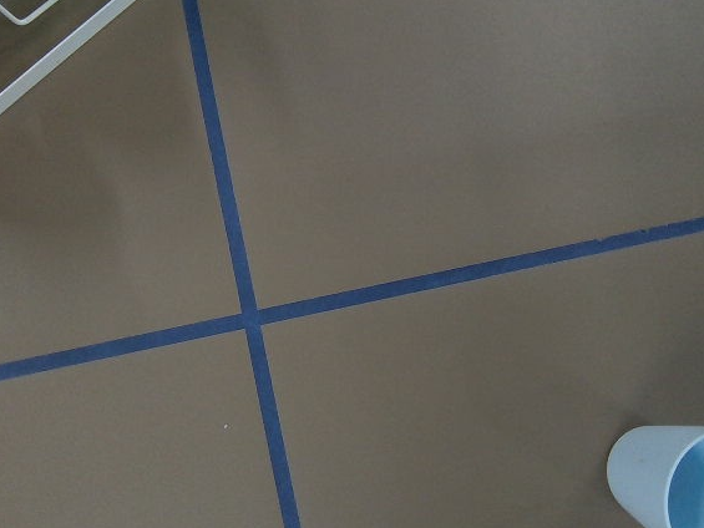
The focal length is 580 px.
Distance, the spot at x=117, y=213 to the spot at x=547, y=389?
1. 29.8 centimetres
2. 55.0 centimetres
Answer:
1
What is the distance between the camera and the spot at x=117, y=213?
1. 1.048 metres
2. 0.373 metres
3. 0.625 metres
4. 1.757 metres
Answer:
2
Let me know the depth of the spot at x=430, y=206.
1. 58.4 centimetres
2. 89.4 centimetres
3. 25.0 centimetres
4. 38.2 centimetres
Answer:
4
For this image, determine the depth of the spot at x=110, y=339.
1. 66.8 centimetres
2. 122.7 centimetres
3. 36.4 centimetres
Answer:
3
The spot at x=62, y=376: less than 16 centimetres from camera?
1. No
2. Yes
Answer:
1
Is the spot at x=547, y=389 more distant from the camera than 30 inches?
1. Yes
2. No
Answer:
2
